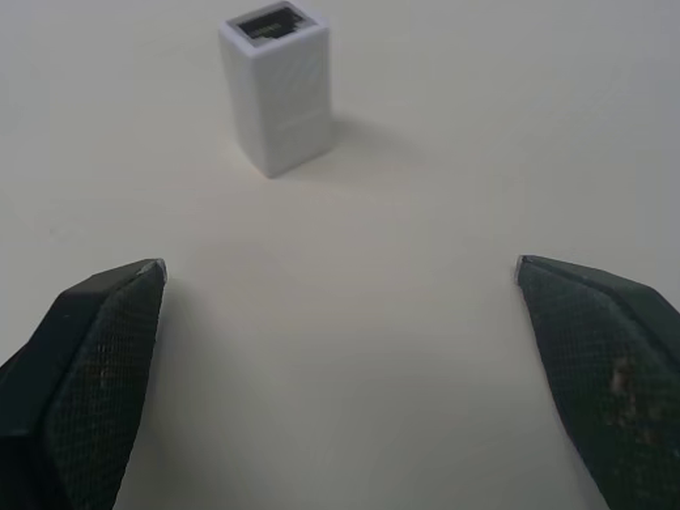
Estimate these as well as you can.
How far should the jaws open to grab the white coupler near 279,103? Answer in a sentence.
The real width of the white coupler near 279,103 is roughly 0.9 inches.
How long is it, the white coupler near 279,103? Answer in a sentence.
A ruler laid along the white coupler near 279,103 would read about 1.5 inches.
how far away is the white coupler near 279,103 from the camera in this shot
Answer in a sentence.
Along the camera's viewing axis, the white coupler near 279,103 is 4.4 inches out.
